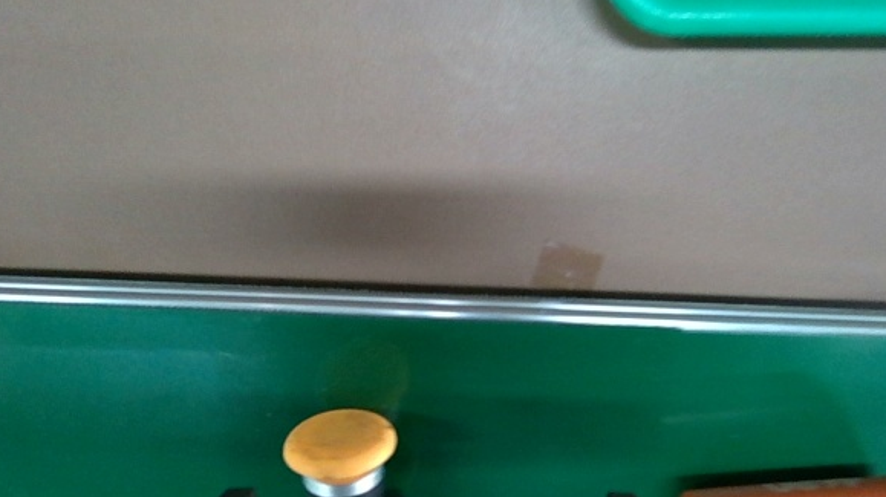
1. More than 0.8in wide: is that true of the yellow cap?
Yes
